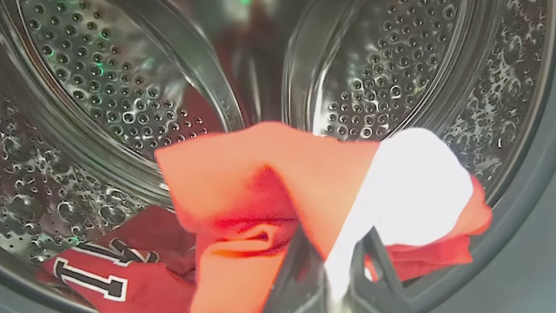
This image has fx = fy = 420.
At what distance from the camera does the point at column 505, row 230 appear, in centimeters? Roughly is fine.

15 centimeters

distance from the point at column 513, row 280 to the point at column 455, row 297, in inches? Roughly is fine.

1 inch

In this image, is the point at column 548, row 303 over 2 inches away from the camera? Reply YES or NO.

YES

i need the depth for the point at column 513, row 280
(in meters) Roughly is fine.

0.14 meters

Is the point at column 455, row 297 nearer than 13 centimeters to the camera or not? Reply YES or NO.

NO

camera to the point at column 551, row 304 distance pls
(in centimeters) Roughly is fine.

13 centimeters

